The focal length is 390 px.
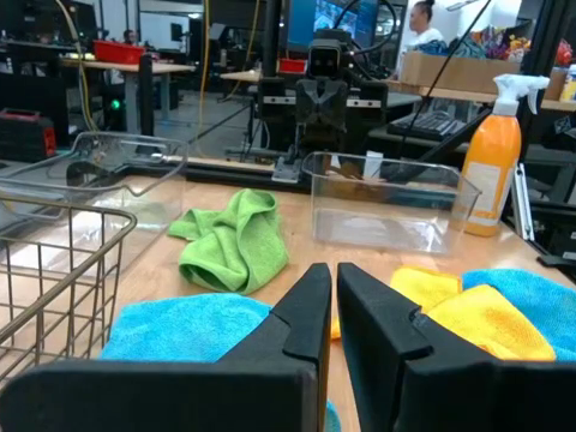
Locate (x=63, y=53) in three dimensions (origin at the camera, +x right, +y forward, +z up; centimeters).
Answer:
(-235.8, 411.7, 170.4)

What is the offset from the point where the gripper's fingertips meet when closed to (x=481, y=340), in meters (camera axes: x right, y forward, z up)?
(0.146, 0.202, -0.081)

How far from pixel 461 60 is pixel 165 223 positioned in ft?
7.459

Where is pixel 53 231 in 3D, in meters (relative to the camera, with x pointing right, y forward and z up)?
(-0.296, 0.496, -0.019)

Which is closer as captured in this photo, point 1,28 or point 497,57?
point 497,57

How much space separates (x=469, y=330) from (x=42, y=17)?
16.844ft

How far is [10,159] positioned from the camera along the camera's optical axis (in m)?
3.747

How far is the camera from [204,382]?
0.114ft

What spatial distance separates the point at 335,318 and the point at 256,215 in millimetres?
187

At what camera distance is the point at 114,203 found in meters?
0.477

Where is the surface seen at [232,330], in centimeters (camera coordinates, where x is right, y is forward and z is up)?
(-4.4, 31.1, -9.2)

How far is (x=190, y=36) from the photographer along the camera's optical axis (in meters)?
5.057

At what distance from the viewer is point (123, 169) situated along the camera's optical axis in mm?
745

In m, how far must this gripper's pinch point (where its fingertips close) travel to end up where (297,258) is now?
0.412

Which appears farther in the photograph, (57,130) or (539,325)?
(57,130)

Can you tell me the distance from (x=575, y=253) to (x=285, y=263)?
25.29 inches

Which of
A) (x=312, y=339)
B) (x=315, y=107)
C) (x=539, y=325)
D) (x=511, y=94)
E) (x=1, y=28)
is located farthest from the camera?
(x=1, y=28)

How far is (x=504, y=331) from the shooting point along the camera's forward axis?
321 mm

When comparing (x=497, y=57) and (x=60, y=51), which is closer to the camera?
(x=497, y=57)

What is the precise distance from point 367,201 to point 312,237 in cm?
10.1

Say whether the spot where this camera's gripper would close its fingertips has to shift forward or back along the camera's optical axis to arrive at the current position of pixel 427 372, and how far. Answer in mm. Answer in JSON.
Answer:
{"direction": "back", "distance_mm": 57}

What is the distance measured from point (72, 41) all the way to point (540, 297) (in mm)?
5123

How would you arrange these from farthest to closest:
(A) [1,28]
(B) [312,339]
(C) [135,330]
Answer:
(A) [1,28]
(C) [135,330]
(B) [312,339]

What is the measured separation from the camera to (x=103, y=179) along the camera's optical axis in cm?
70.0

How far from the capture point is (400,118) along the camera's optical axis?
1370mm

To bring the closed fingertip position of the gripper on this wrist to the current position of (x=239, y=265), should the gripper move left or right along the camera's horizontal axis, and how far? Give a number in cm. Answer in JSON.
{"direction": "left", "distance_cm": 6.7}

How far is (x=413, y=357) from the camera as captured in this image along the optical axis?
2.31 inches
